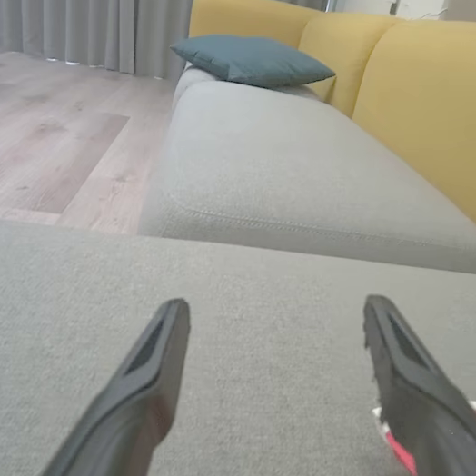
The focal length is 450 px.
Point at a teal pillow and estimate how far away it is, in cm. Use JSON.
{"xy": [255, 61], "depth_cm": 157.4}
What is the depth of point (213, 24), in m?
2.545
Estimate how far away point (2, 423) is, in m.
0.219
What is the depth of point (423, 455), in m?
0.075
